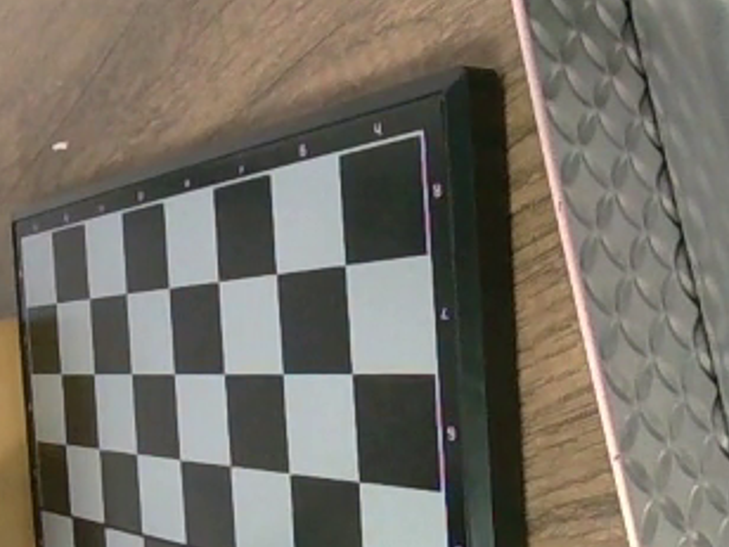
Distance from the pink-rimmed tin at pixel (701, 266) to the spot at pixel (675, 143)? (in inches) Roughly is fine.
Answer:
1 in
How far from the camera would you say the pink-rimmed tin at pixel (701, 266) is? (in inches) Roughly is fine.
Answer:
8 in
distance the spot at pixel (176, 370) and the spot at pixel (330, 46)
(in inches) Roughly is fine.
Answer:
5 in
